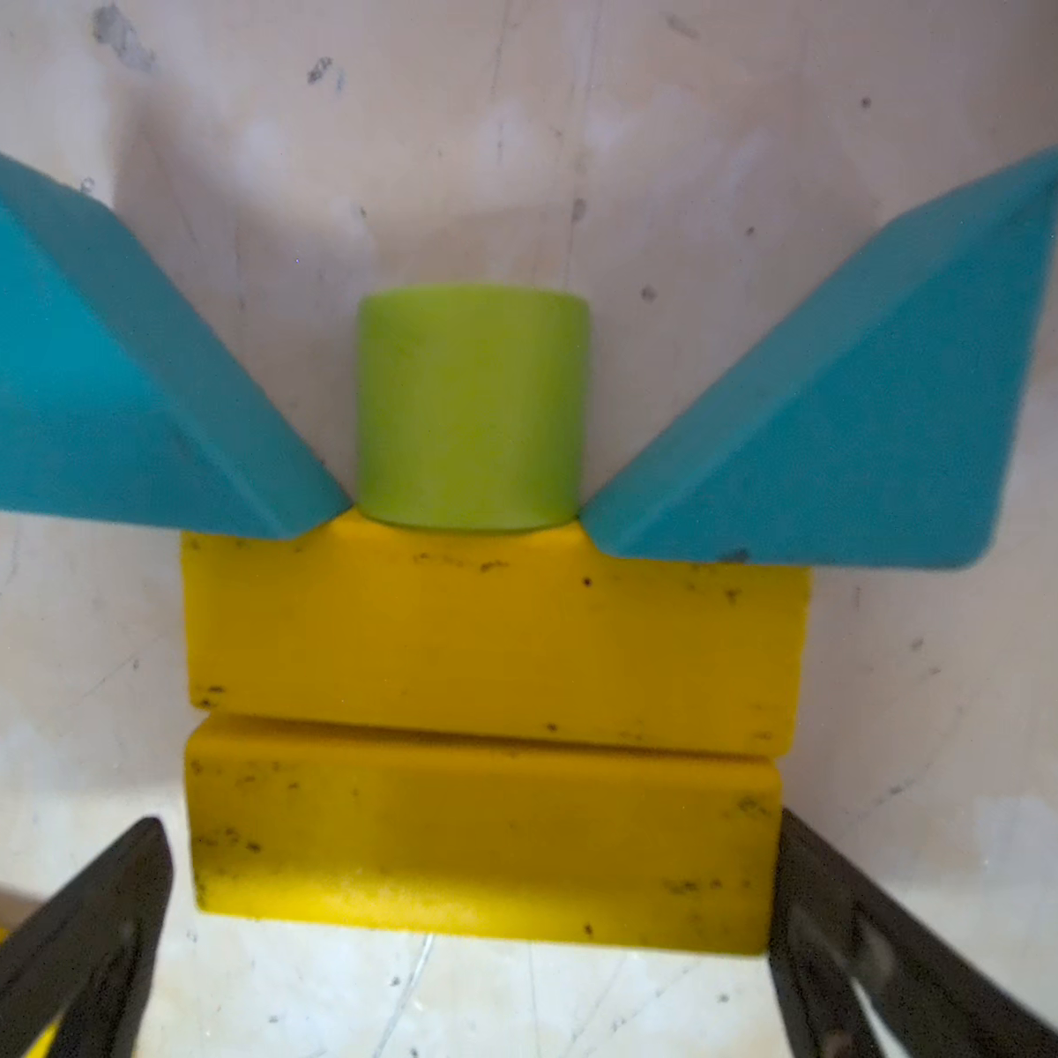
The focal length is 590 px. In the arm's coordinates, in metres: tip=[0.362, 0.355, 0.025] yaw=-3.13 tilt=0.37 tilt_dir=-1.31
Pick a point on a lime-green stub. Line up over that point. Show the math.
Lime-green stub: at (472, 407)
Where the gripper would land: (455, 860)
Error right in the picture ≈ 0.003 m
Error up in the picture ≈ 0.067 m
Picture right, in the arm's axes = (cos(yaw), sin(yaw)) = (cos(-3.13), sin(-3.13)) = (-1.000, -0.012)
Picture up, in the arm's axes = (-sin(yaw), cos(yaw)) = (0.012, -1.000)
Move = error right · picture right + error up · picture up = 0.003 · (-1.000, -0.012) + 0.067 · (0.012, -1.000) = (-0.002, -0.067) m
Goal = tip + move = (0.362, 0.355) + (-0.002, -0.067) = (0.360, 0.288) m
Length of the move = √((-0.002)² + (-0.067)²) = 0.067 m
Already lined up (within 0.02 m)? 0.067 ≥ 0.02, so no
